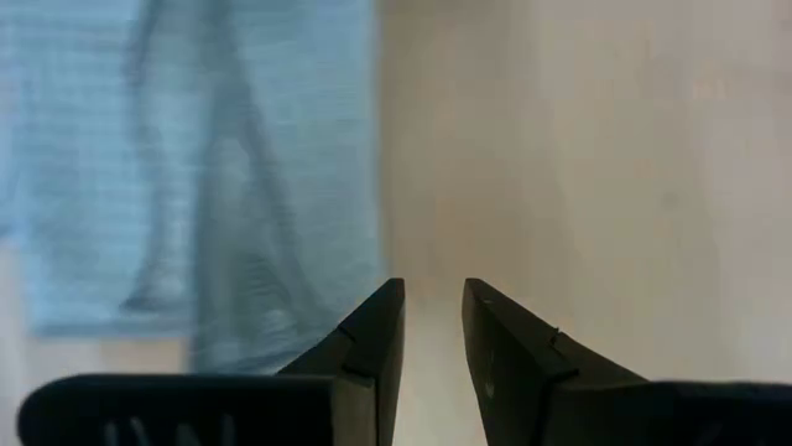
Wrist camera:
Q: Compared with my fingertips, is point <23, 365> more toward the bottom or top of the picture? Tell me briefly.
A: Point <23, 365> is closer to the bottom edge than the fingertips.
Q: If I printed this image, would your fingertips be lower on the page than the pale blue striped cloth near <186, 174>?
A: Yes.
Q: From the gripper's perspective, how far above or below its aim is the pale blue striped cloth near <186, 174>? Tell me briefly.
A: Looks like 2.2 centimetres up.
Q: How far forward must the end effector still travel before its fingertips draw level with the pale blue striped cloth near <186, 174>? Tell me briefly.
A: Looks like 5.7 centimetres.
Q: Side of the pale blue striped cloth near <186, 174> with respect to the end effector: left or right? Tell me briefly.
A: Confirmed: left.
